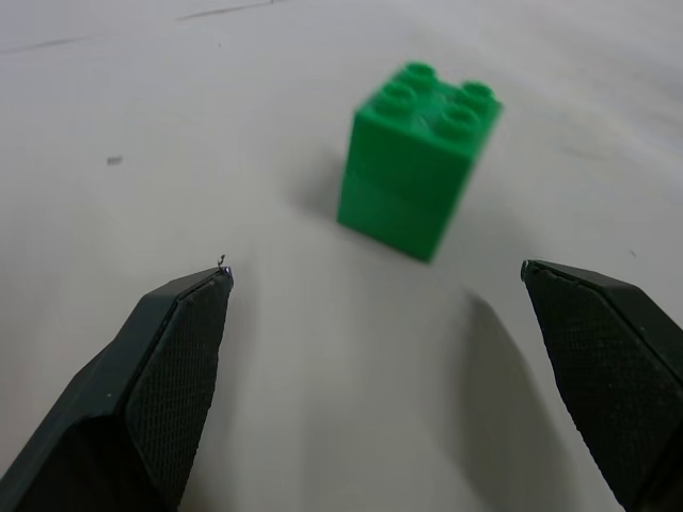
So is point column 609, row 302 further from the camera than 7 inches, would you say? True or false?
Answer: false
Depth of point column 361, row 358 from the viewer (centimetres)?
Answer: about 10.7 centimetres
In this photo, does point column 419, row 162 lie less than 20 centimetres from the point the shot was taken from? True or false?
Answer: true
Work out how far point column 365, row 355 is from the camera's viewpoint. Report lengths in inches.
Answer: about 4.2 inches
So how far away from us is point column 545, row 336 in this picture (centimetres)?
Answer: about 9.1 centimetres
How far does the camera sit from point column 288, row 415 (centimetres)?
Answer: about 9.6 centimetres
